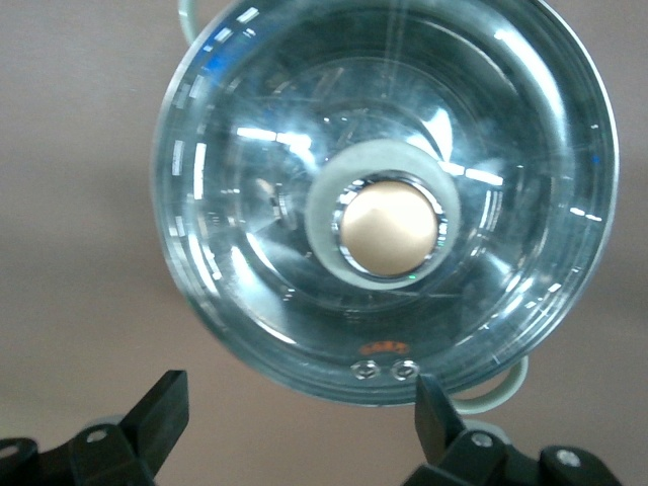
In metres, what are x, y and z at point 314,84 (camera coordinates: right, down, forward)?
(-0.008, -0.098, 0.236)

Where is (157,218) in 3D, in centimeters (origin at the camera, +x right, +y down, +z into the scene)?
(-9.4, -1.6, 21.7)

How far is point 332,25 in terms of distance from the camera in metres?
0.207

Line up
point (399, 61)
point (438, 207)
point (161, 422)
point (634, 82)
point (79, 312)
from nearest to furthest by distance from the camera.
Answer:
point (161, 422) < point (438, 207) < point (399, 61) < point (634, 82) < point (79, 312)

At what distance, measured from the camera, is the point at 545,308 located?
21.5 cm

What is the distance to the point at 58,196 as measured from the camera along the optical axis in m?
0.350

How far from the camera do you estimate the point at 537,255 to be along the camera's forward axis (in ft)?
0.720

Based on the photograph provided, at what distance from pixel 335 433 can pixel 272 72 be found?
0.340 meters

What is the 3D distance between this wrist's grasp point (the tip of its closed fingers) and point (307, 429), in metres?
0.263

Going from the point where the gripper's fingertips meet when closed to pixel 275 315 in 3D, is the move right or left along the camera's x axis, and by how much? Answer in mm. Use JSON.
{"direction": "left", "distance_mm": 23}

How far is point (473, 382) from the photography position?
0.710 ft

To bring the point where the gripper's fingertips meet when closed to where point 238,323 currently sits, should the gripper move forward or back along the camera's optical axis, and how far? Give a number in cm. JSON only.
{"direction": "forward", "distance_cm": 7.3}

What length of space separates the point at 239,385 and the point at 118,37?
1.076 ft

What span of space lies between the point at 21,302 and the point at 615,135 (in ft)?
1.583

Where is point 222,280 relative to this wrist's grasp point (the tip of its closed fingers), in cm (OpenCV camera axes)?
(-5.3, -4.2, 7.3)

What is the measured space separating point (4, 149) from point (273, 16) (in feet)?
0.976

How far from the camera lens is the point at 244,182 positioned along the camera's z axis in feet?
0.808

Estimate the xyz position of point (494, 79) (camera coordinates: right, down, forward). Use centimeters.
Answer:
(9.0, -9.0, 20.8)

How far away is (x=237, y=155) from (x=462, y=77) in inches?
5.37

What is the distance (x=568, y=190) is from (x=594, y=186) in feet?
0.039

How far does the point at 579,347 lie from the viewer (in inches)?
14.61

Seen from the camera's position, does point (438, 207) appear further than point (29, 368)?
No

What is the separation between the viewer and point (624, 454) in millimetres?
395

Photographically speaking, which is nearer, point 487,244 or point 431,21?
point 431,21

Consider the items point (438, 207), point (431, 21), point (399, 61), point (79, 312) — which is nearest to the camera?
point (438, 207)

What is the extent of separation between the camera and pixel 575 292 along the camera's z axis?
20.8 cm

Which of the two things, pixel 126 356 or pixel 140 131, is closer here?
pixel 140 131
